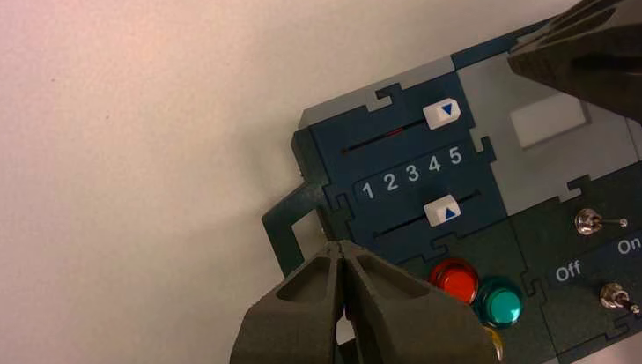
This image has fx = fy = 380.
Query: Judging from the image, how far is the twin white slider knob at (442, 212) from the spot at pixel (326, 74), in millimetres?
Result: approx 157 mm
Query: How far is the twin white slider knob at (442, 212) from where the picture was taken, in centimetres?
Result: Roughly 22.5 cm from the viewpoint.
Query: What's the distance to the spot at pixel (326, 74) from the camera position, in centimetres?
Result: The camera is 31.9 cm from the spot at pixel (326, 74).
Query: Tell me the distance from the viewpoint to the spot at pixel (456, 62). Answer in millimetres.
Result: It's about 241 mm away.
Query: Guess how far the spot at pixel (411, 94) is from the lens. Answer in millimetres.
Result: About 238 mm from the camera.
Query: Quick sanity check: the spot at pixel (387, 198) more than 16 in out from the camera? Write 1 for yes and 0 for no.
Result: 0
